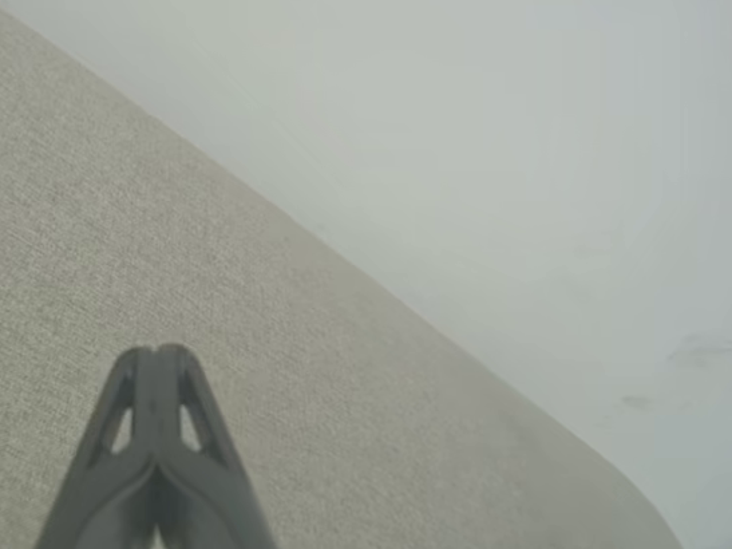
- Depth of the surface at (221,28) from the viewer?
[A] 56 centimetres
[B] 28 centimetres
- [A] 56 centimetres
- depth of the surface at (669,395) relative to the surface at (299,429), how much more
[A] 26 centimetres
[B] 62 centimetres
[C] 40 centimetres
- [B] 62 centimetres
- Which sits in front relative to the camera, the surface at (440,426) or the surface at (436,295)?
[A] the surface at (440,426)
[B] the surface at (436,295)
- [A] the surface at (440,426)
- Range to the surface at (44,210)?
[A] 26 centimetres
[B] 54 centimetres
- [A] 26 centimetres
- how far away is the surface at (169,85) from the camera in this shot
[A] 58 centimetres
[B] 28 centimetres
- [A] 58 centimetres
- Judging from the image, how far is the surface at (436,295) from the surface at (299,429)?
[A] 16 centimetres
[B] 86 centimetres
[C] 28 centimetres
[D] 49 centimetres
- [D] 49 centimetres
